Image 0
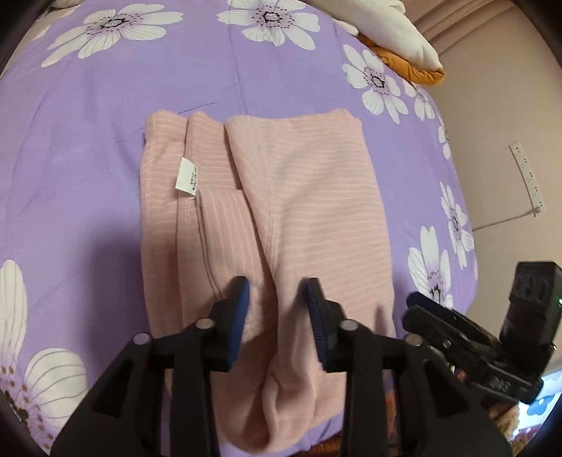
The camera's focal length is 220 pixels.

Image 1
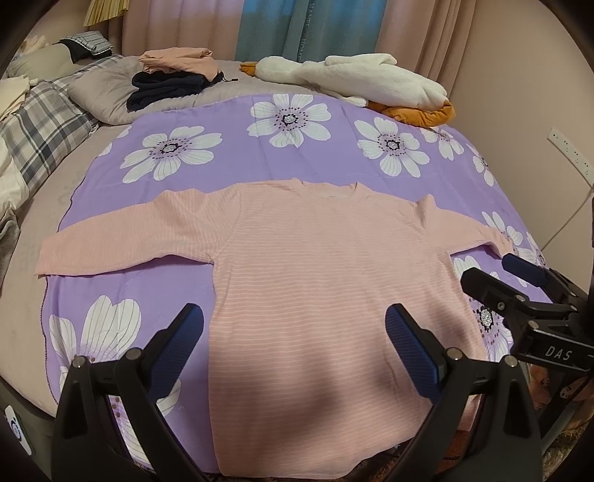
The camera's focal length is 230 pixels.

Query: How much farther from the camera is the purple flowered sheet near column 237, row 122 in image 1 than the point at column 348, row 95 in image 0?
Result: 0.206 metres
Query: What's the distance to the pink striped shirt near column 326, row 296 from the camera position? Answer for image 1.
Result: 0.267 metres
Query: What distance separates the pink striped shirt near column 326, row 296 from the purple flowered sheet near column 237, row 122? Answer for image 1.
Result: 0.523 metres
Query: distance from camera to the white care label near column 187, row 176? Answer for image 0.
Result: 0.113 metres
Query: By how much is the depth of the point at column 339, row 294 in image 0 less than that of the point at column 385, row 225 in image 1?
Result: 0.235 metres
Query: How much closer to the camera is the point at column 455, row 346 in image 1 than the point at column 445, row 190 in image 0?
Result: 0.276 metres
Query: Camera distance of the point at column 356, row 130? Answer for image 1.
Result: 0.569 metres
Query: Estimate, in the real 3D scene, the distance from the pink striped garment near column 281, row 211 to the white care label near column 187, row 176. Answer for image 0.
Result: 0.061 metres
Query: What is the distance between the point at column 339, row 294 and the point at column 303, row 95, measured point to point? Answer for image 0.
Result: 0.270 metres
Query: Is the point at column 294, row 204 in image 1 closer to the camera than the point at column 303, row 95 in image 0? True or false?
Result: False
